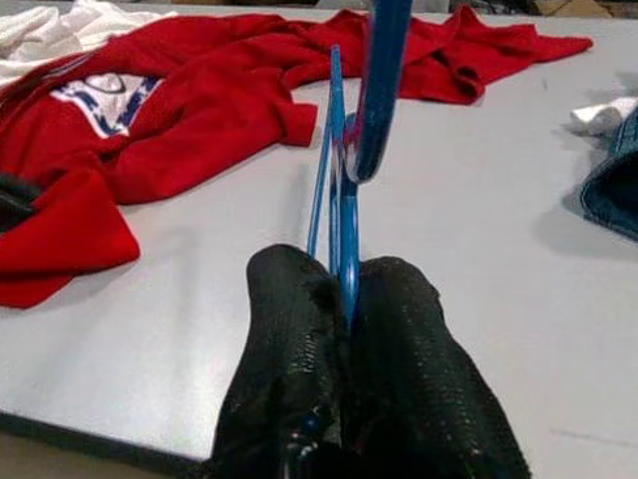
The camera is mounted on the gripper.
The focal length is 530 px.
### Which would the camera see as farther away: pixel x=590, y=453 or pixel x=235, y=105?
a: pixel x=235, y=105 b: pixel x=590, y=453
a

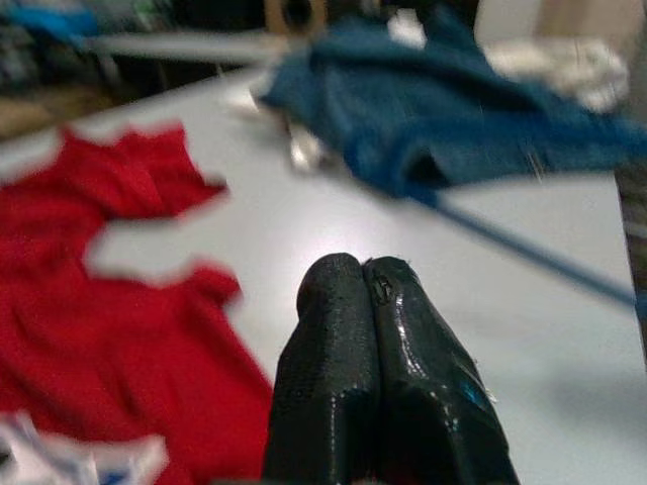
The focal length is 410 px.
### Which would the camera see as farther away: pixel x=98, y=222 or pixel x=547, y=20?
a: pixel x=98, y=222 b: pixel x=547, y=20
b

